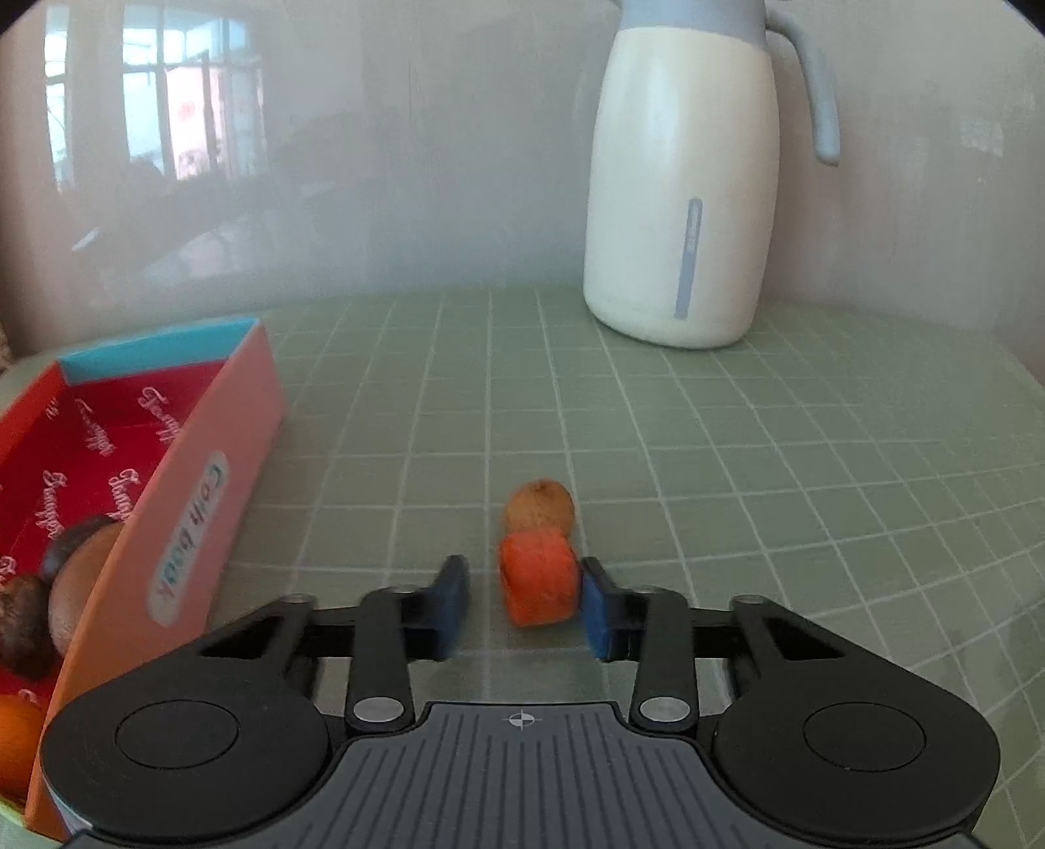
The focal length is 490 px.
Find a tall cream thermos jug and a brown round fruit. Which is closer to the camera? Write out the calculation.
Tall cream thermos jug: pixel (682, 196), depth ≈ 24.4 cm
Brown round fruit: pixel (539, 505), depth ≈ 16.7 cm
Comparison: 16.7 < 24.4
Closer: brown round fruit
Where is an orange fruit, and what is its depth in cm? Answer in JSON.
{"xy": [539, 575], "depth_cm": 13.9}
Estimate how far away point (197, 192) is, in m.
0.333
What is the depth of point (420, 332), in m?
0.324
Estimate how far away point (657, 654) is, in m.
0.076
